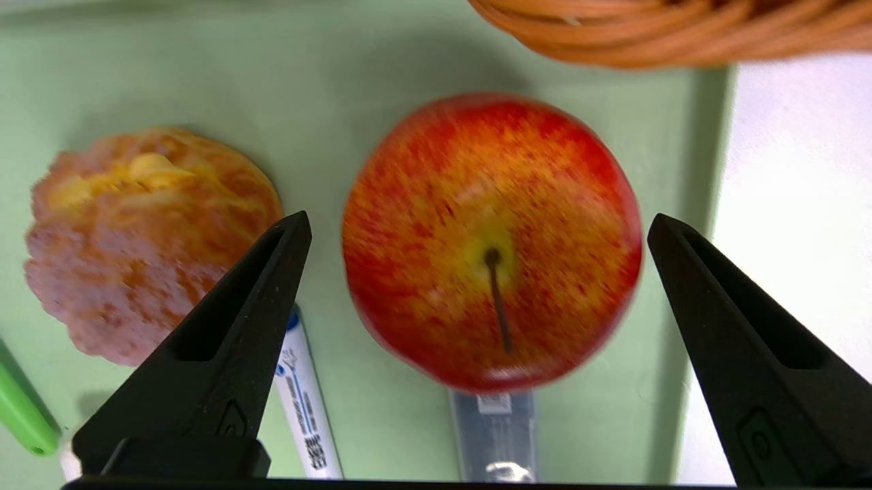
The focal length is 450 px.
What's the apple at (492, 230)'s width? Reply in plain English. My estimate is 6.7 cm.
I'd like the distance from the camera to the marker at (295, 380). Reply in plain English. It's about 18.0 cm away.
